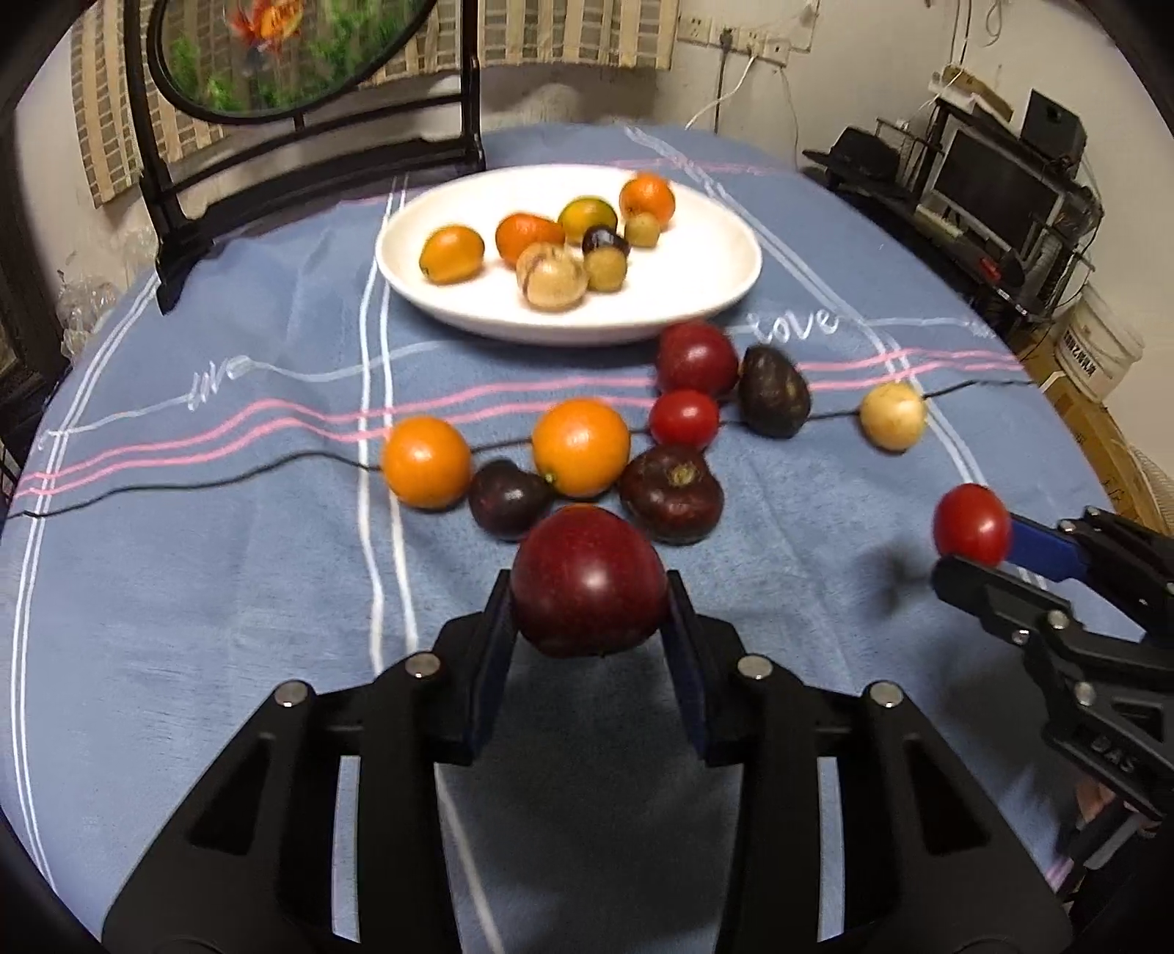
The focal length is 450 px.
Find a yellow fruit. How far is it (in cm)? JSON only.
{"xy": [892, 415], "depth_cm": 19.3}
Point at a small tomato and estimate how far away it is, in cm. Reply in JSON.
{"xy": [684, 419], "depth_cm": 18.4}
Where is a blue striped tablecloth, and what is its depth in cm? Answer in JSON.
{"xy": [221, 588], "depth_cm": 14.1}
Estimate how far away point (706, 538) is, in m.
0.18
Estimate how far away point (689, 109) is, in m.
0.88
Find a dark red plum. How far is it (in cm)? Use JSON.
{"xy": [589, 580], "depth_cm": 9.5}
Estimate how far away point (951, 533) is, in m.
0.11
